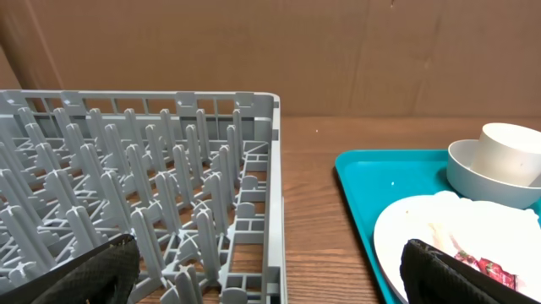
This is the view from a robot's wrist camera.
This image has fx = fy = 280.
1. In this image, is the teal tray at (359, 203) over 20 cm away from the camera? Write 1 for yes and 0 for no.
1
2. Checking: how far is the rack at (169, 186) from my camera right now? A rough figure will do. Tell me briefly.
Maybe 27 cm.
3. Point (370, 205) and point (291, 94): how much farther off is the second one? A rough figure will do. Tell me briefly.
Roughly 24 cm.
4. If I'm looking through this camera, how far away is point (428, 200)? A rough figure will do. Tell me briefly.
Looks like 33 cm.
